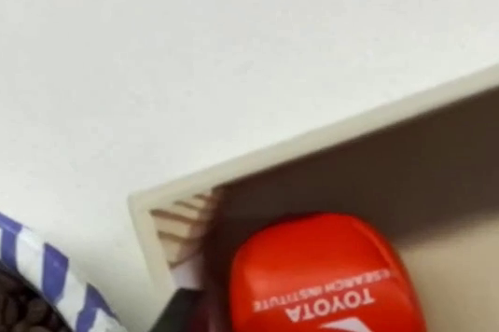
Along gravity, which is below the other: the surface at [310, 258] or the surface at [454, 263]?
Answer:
The surface at [454, 263].
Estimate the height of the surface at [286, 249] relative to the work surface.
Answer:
1.7 inches.
